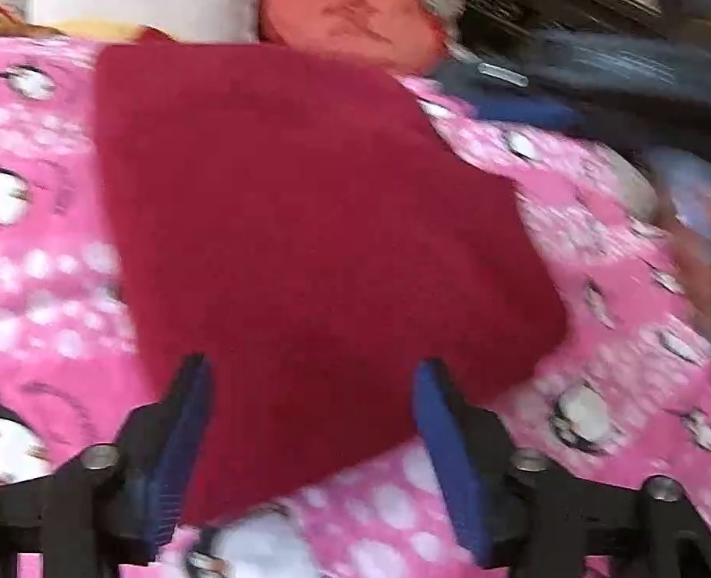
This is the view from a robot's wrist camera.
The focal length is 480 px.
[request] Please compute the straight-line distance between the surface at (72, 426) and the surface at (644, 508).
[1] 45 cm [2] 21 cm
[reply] 2
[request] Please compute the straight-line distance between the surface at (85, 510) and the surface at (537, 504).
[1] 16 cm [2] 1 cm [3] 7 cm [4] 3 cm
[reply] 3
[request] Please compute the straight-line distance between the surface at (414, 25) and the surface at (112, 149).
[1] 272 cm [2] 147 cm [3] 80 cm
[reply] 3
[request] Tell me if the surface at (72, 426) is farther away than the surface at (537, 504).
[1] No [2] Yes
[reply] 2
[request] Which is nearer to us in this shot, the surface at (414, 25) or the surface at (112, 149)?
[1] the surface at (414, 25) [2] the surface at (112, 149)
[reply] 2
